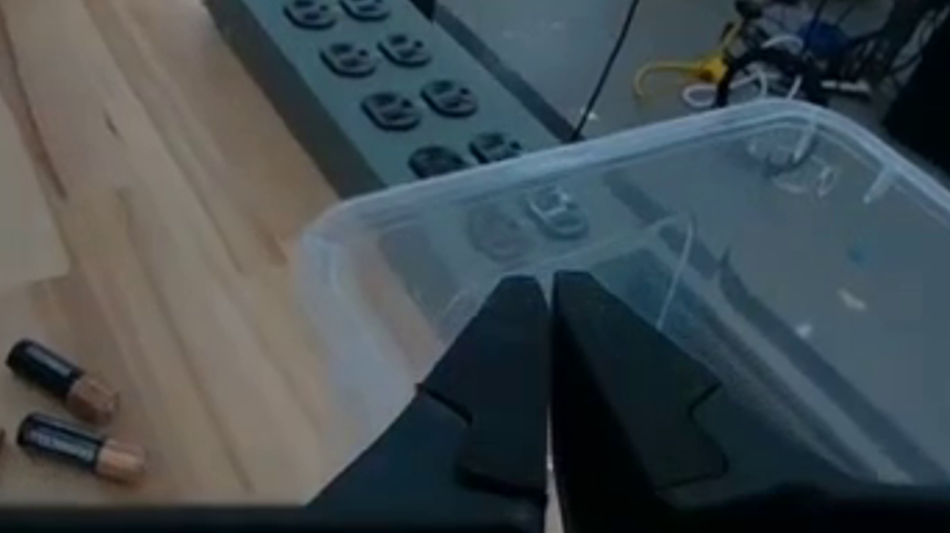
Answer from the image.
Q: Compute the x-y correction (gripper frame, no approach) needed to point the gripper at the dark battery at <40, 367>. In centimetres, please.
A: It's 17.3 cm to the left and 15.4 cm down in the gripper's frame.
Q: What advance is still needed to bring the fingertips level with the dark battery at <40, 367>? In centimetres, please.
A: It's 21.5 cm.
